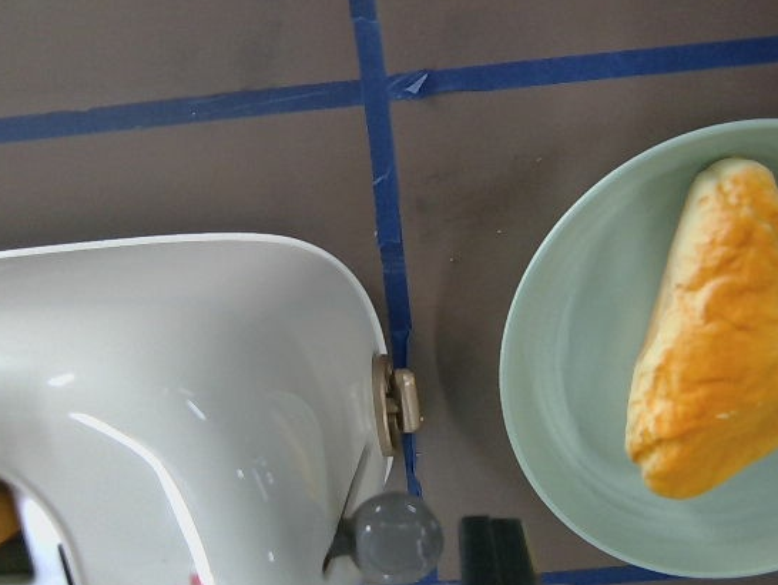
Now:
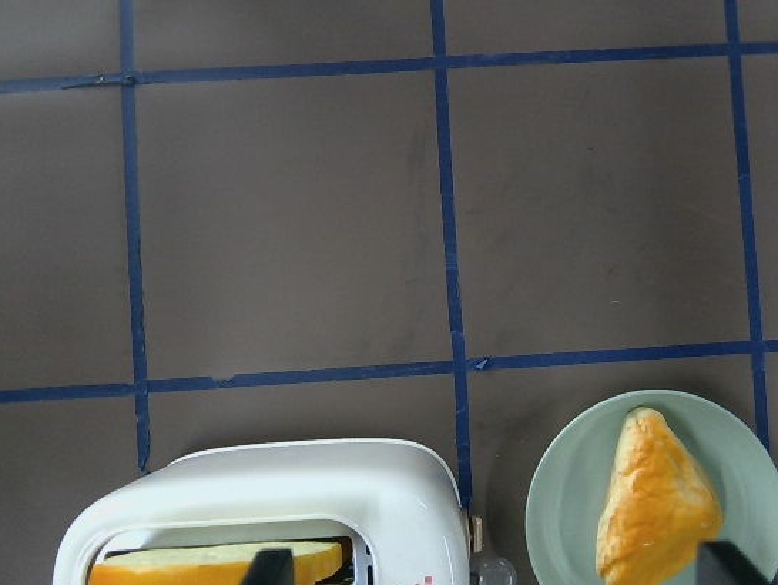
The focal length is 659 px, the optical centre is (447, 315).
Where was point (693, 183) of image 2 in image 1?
out of view
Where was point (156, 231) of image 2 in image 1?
out of view
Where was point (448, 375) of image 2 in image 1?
[353, 110]
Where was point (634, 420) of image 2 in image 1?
[715, 183]
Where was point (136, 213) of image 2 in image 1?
out of view
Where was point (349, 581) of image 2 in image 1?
[27, 574]
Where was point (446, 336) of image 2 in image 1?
[345, 28]
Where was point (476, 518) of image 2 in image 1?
[404, 376]
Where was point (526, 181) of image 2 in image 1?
out of view
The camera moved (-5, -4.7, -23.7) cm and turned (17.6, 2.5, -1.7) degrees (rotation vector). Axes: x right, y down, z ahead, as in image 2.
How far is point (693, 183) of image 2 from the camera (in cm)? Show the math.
Same point in image 1: out of view, so can't triangulate
Depth by eye ≈ 52.4 cm
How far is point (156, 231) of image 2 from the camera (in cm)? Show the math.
Same point in image 1: out of view, so can't triangulate
Depth by eye ≈ 51.0 cm
